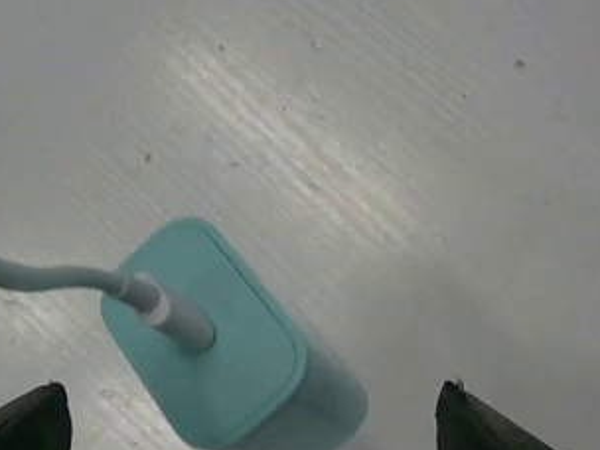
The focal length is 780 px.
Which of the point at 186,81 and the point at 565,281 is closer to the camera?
the point at 565,281

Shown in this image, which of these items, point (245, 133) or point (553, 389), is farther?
point (245, 133)

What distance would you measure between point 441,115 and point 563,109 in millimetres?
44

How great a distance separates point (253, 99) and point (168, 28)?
45 millimetres

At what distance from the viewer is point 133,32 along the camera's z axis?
1.026ft

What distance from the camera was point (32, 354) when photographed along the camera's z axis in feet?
0.960

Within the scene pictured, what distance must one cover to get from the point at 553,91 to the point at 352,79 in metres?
0.073

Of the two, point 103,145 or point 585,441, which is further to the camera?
point 103,145

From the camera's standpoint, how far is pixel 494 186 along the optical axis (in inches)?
11.27

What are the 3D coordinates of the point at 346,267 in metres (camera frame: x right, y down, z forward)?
(0.017, 0.016, 0.286)

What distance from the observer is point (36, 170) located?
1.005 ft

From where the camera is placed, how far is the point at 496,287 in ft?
0.916

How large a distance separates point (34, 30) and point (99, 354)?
0.438 feet

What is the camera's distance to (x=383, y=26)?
302 mm

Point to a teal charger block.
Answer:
(231, 364)

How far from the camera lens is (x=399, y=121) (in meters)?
0.295

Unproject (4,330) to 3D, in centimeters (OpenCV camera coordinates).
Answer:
(-11.5, 4.1, 29.6)

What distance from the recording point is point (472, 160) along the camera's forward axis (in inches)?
11.37
